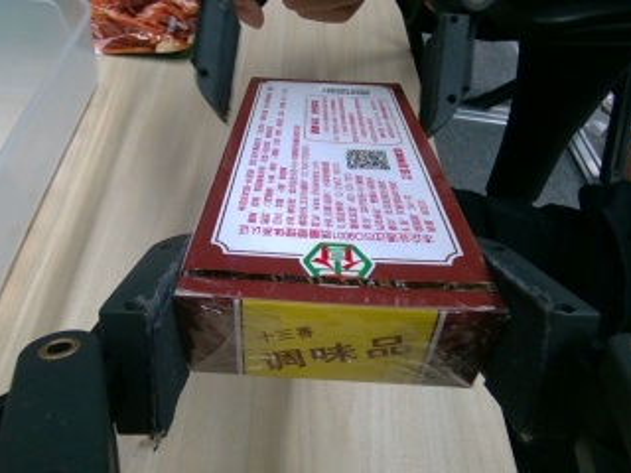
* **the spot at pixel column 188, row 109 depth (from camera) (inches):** 10.8
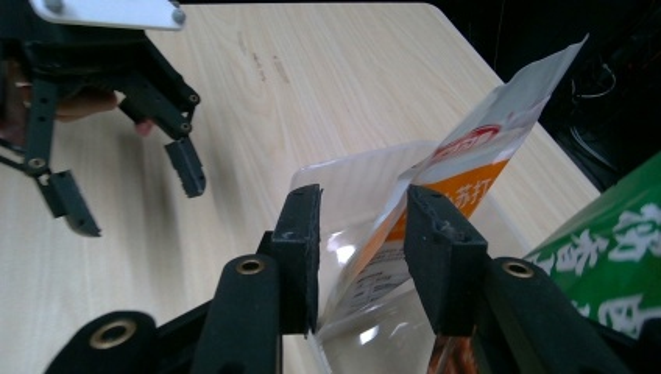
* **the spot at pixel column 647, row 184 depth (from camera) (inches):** 5.2
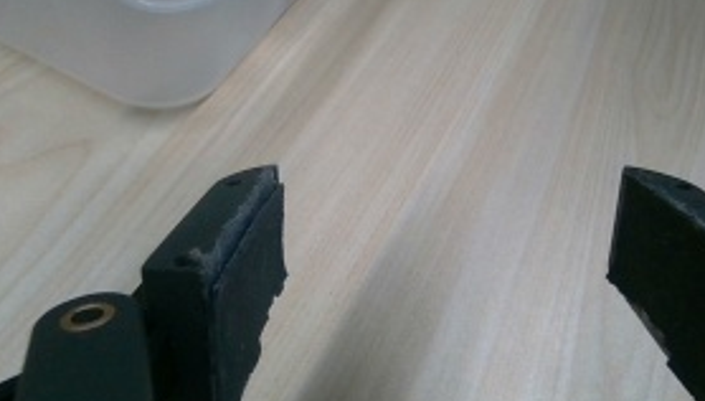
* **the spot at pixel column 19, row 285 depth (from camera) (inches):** 5.6
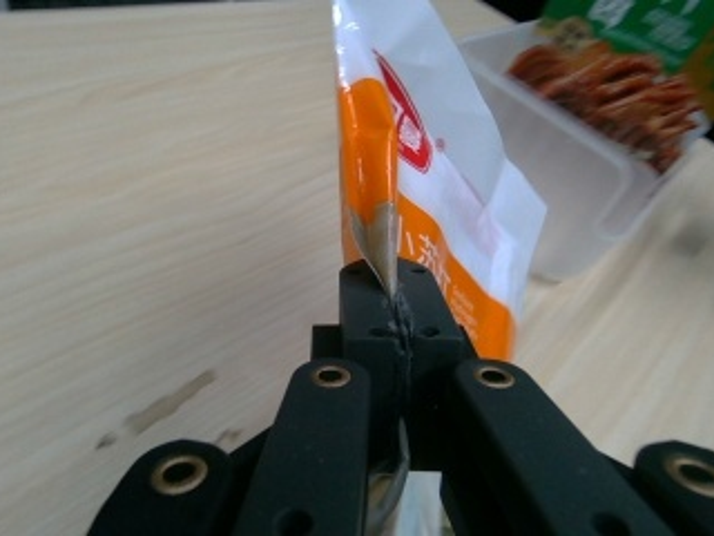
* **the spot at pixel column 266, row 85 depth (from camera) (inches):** 14.4
